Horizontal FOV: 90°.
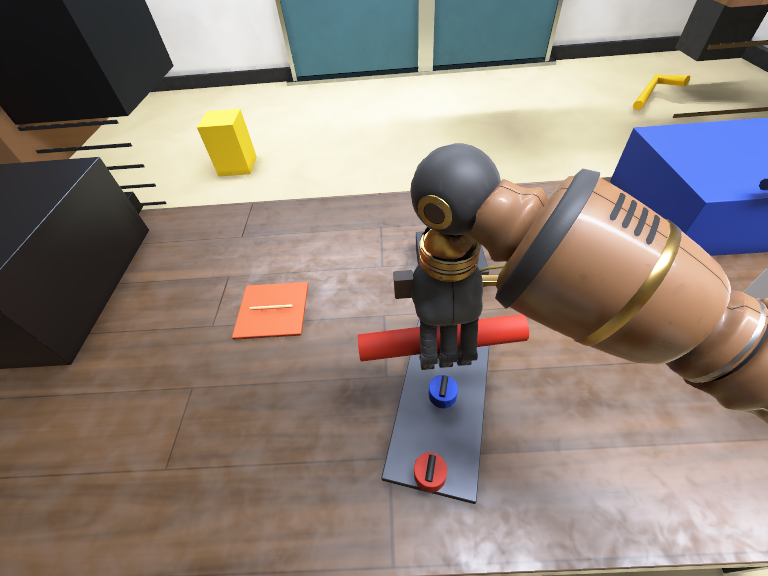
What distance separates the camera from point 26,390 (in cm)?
66.9

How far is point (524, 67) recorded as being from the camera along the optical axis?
345.3 centimetres

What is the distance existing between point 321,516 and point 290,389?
200 mm

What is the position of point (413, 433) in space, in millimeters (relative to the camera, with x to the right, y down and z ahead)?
(44, 216, 566)

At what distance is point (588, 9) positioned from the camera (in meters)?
3.263

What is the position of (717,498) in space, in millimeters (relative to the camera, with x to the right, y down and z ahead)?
(435, 274, 498)

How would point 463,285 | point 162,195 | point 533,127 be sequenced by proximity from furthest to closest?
point 533,127
point 162,195
point 463,285

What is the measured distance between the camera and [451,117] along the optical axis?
2907mm

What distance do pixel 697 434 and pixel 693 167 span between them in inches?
20.00

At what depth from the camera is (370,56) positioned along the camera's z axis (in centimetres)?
338.9

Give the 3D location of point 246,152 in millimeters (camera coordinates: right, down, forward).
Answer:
(-900, -887, 2500)

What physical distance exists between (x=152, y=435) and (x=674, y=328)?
68.8 centimetres

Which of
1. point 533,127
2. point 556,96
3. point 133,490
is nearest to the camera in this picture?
point 133,490

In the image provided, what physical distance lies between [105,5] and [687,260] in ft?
6.665

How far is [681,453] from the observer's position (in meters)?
0.536

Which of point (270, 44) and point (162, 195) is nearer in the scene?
point (162, 195)

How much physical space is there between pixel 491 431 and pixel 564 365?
176 millimetres

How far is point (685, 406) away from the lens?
1.899ft

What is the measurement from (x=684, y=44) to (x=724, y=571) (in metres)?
3.266

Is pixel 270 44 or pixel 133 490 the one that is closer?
pixel 133 490

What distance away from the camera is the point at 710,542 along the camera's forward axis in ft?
1.535

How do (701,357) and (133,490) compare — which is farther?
(133,490)

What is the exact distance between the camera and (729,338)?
0.251 metres
